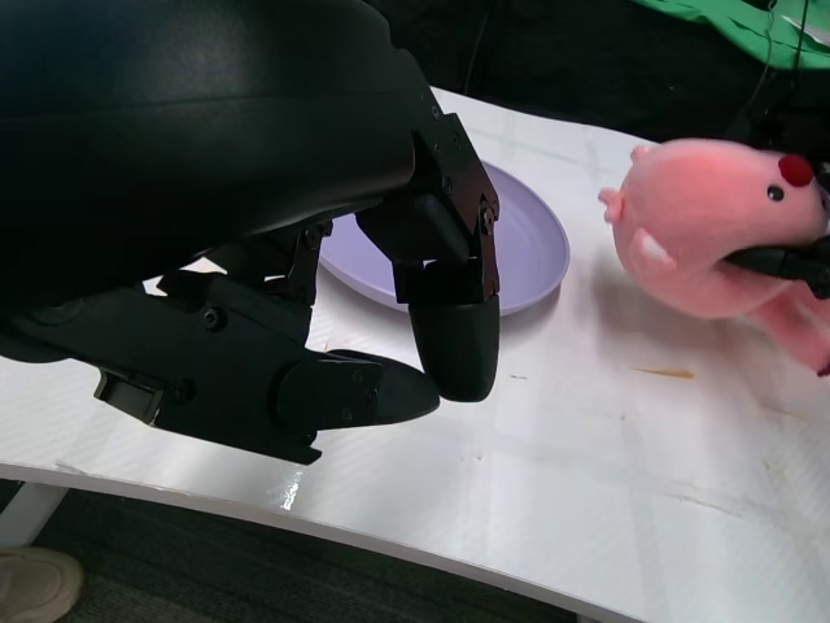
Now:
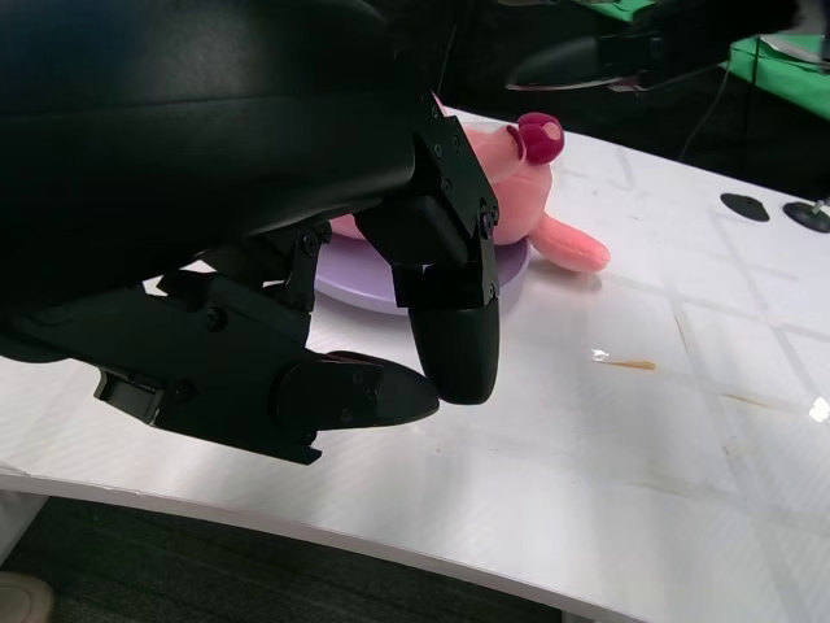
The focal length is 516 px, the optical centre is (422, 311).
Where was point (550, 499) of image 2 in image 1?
[589, 510]
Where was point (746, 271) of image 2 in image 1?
hidden
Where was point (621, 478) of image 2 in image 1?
[660, 490]
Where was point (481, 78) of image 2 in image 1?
[511, 69]
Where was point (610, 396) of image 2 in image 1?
[647, 405]
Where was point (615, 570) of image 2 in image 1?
[654, 585]
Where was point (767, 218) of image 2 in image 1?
hidden
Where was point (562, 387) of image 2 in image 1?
[599, 395]
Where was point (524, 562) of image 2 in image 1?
[564, 574]
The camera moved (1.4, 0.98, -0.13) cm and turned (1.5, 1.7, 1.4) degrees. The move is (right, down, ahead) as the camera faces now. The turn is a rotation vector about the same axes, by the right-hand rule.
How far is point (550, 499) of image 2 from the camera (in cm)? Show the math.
Same point in image 1: (589, 510)
Lens distortion: small
Without the rotation = (589, 510) rotated by (-1.5, -1.7, -1.4) degrees = (579, 520)
Disparity in x = 579 − 550 = 29 px
Pixels from centre = 579 − 422 = 157 px
Depth = (focal length × move right − pixels from centre × move ahead) ÷ disparity = (516 × 1.4 − 157 × (-0.13)) ÷ 29 = (722.4 − (-20.41)) ÷ 29 = 742.81 ÷ 29 = 25.6 cm
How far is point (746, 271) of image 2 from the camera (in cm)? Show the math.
Same point in image 1: hidden, so can't triangulate
Depth ≈ 47.6 cm
